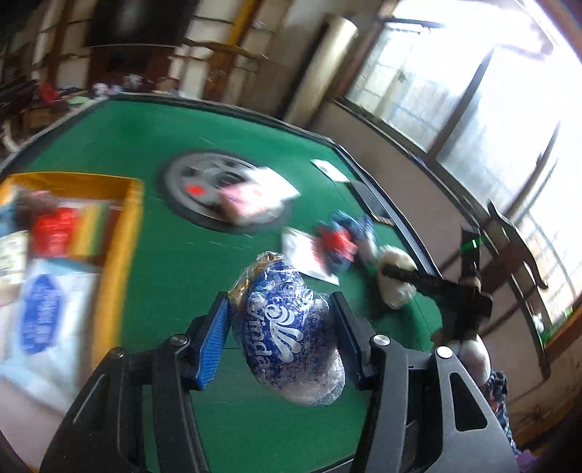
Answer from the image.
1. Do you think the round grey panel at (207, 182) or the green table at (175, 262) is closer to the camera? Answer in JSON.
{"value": "green table"}
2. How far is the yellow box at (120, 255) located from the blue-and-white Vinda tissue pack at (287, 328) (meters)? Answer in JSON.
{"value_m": 0.156}
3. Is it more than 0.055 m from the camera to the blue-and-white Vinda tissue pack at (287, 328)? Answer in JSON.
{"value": true}
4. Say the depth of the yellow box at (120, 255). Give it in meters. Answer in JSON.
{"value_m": 0.158}
